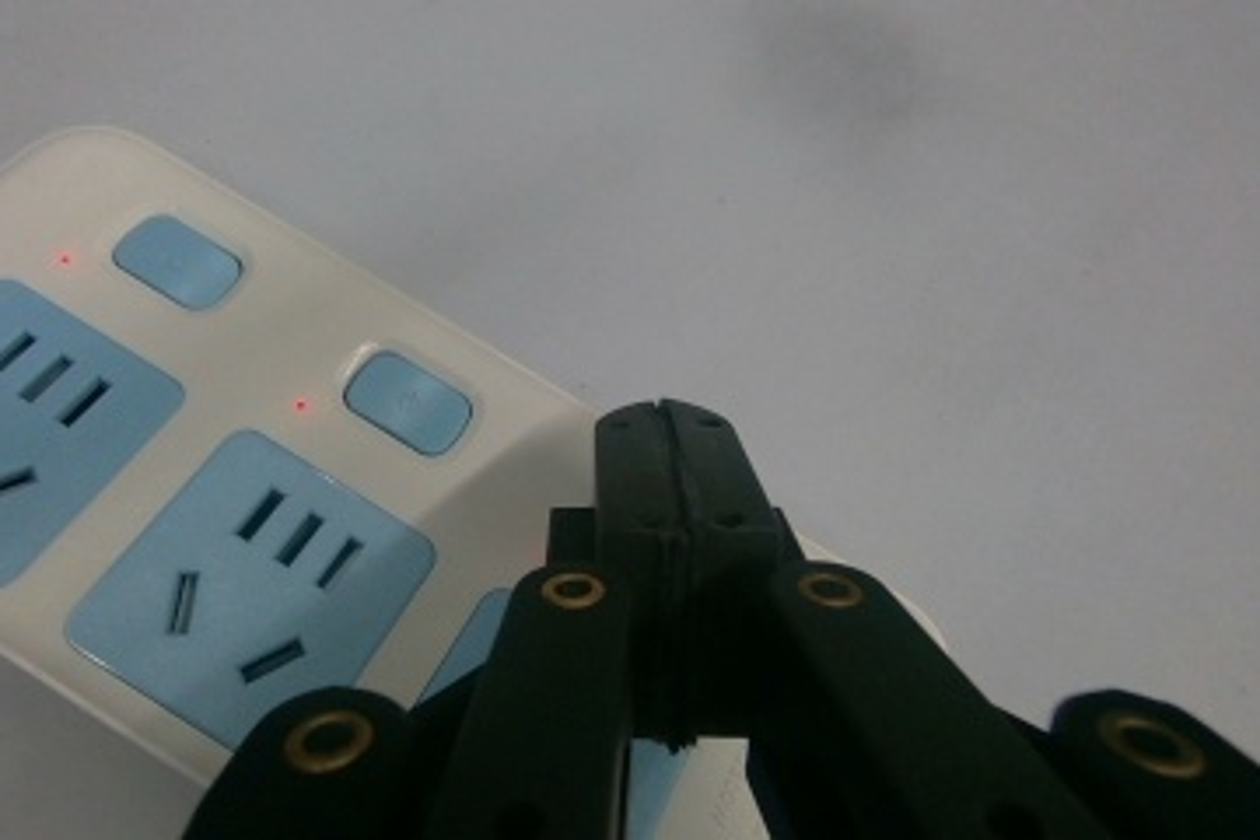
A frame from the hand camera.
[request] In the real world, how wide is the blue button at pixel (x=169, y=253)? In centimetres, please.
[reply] approximately 1.1 centimetres
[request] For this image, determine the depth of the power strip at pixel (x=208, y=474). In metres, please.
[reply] approximately 0.103 metres
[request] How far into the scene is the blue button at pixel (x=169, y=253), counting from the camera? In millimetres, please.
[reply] approximately 115 millimetres
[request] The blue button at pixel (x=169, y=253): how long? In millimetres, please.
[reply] approximately 18 millimetres
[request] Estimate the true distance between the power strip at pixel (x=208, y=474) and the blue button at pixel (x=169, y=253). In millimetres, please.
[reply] approximately 37 millimetres
